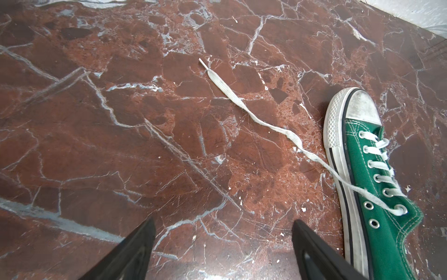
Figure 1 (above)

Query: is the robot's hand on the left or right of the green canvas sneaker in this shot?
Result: left
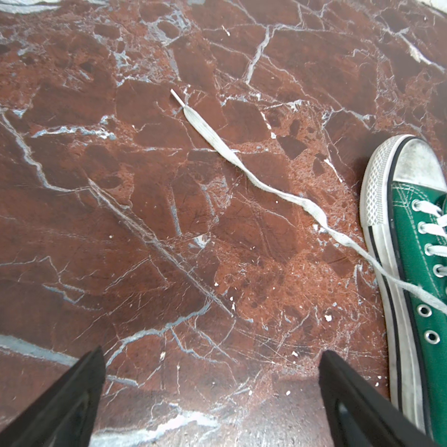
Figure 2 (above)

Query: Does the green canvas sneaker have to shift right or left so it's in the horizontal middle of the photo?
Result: left
